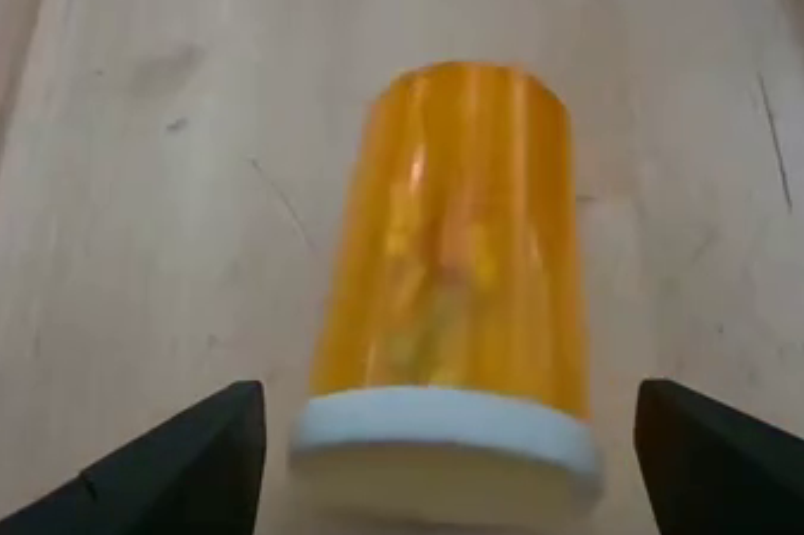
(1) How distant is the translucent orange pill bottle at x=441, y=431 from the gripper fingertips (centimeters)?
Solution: around 1.7 cm
